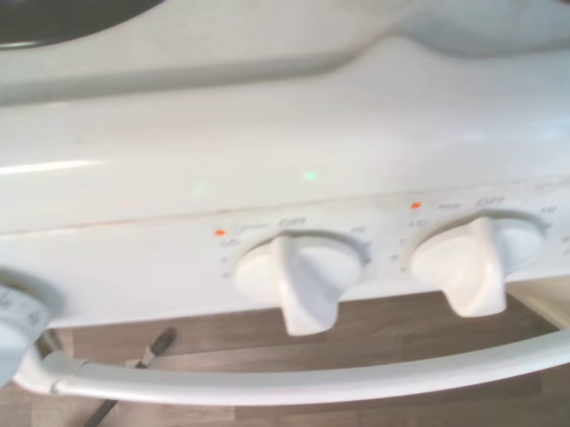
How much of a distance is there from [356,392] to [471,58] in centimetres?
19.8

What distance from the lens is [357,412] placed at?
108.7 centimetres

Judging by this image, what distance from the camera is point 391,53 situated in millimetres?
161

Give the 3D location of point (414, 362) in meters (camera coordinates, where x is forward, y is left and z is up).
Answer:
(0.308, -0.070, -0.084)

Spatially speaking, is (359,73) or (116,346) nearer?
(359,73)

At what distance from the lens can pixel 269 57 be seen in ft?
0.563

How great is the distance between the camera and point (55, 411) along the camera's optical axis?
1104mm

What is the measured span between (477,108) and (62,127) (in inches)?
4.85

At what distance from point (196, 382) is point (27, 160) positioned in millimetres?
179

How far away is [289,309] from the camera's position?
193 mm

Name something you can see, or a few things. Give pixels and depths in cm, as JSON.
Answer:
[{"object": "oven handle", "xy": [266, 383], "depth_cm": 29.9}]

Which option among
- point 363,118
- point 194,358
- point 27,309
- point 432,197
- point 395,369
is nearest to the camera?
point 363,118

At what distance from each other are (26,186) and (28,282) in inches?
2.43

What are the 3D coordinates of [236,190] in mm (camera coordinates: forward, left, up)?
(171, 18, 8)

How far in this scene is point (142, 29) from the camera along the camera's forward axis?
172 mm

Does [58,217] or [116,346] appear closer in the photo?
[58,217]

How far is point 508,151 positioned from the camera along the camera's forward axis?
169 mm

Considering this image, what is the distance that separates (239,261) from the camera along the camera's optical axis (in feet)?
0.686
